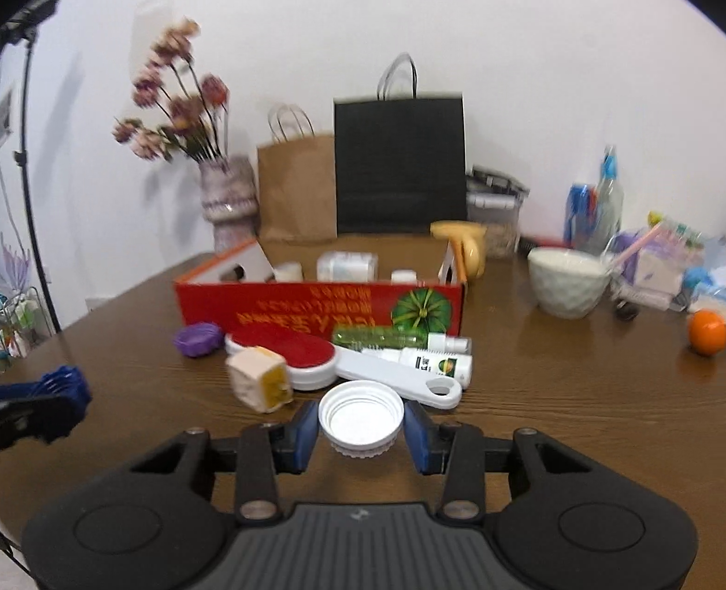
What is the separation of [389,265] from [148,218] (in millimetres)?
844

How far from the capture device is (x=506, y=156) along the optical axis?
2.204 ft

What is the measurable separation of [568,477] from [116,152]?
4.285ft

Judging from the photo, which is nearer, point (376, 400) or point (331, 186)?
point (376, 400)

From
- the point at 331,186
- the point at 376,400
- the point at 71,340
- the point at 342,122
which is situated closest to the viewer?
the point at 376,400

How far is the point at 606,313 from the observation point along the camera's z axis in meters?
0.401

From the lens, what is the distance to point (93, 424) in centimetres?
23.7

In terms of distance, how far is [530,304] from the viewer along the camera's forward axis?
441 millimetres

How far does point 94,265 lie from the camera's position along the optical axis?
106.6cm

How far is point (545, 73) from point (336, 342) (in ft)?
2.422

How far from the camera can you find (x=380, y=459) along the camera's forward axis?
0.213 meters

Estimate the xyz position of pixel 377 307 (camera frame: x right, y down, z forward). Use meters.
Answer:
(0.014, 0.012, 0.336)

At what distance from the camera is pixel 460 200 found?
62.3cm

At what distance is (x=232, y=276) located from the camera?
1.594 ft

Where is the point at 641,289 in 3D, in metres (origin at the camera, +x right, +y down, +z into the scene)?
(0.451, -0.021, 0.426)

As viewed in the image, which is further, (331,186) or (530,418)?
(331,186)

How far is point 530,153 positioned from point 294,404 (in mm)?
702
